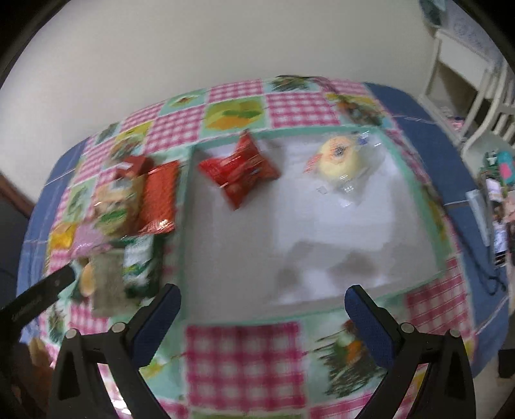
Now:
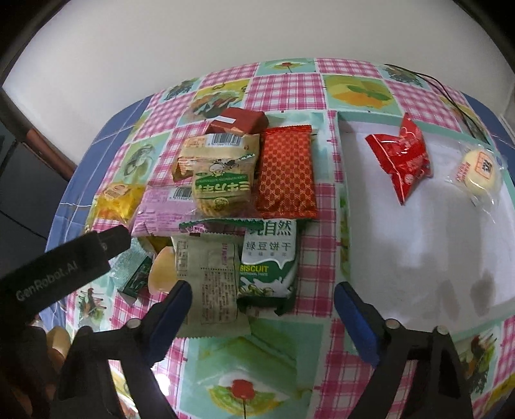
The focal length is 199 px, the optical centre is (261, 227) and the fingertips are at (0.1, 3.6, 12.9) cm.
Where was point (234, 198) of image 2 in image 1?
[117, 226]
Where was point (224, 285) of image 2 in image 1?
[117, 282]
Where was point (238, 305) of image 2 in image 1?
[125, 294]
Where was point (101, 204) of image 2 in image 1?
[54, 240]
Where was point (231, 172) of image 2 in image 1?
[117, 209]
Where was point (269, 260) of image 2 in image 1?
[135, 263]
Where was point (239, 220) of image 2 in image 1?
[122, 240]
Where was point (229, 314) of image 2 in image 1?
[121, 300]
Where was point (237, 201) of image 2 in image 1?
[120, 228]
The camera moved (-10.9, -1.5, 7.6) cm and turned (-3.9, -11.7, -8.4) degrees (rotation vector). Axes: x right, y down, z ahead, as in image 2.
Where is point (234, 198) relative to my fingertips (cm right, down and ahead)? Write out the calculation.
In image 1: (117, 226)
Lens distortion: too large to triangulate
Depth by eye ≈ 15.1 cm
Right of the camera = (x - centre x) × depth / focal length = (234 - 261) × 15.1 / 199 = -2.0 cm
Down from the camera = (y - centre y) × depth / focal length = (198 - 227) × 15.1 / 199 = -2.2 cm
From the fingertips = (right, down, depth) - fingertips = (-2.0, -2.2, 15.1) - (0.1, 3.6, 12.9) = (-2.1, -5.8, 2.2) cm
Would the fingertips close on that exact spot? no
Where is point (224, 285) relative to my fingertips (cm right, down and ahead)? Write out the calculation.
In image 1: (117, 282)
Lens distortion: too large to triangulate
Depth by eye ≈ 14.5 cm
Right of the camera ≈ -2.8 cm
Down from the camera ≈ 4.4 cm
From the fingertips = (right, down, depth) - fingertips = (-2.8, 4.4, 14.5) - (0.1, 3.6, 12.9) = (-2.9, 0.8, 1.6) cm
Would the fingertips close on that exact spot? maybe
